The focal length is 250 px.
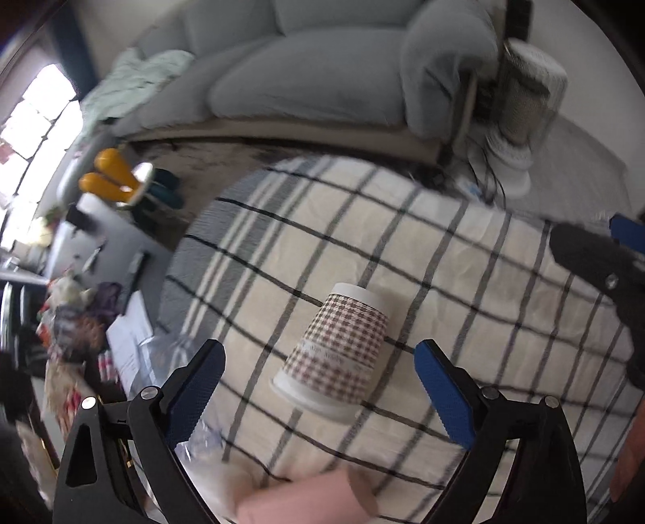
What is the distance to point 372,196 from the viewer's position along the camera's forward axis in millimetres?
249

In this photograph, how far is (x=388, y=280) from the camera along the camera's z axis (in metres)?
0.22

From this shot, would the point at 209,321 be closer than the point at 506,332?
No

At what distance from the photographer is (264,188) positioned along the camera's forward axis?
0.29 m

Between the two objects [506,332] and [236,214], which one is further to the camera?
[236,214]

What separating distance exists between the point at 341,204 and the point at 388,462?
26.2 cm

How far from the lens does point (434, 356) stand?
0.09m

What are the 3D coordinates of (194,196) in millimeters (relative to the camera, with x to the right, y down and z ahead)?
(-601, -369, 1045)

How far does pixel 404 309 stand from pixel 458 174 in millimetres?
766

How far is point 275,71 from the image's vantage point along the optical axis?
1.806ft

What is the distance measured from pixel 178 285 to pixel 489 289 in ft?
1.14

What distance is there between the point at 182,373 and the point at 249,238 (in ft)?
0.68

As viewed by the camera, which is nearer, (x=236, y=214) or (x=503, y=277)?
(x=503, y=277)

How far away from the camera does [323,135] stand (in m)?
0.69

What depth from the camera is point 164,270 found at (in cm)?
41.5

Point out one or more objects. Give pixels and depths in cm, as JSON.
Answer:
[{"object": "sofa", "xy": [323, 69], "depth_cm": 49.0}, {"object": "plaid tablecloth", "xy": [464, 282], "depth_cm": 20.1}]

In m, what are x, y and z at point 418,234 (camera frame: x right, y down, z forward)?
(0.097, -0.038, 0.225)

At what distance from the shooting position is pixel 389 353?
20.2 cm
